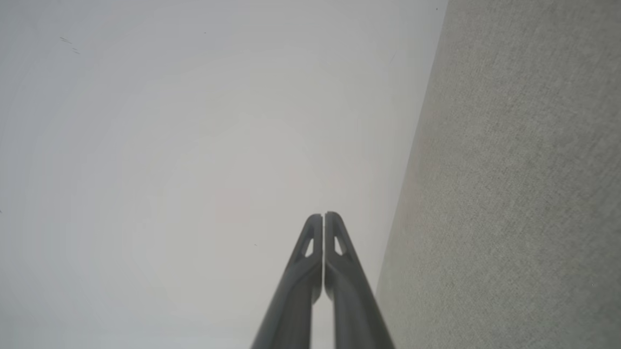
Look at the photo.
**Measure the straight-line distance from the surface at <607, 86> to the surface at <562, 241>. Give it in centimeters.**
8.2

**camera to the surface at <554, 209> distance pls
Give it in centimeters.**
14.2

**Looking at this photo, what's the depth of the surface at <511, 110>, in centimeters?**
17.7

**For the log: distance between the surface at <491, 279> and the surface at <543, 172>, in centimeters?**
9.0

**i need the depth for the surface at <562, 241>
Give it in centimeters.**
13.7

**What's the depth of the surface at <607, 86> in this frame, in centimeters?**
11.4

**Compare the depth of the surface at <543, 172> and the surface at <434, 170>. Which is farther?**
surface at <434, 170>

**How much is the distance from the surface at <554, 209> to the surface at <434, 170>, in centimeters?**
15.9

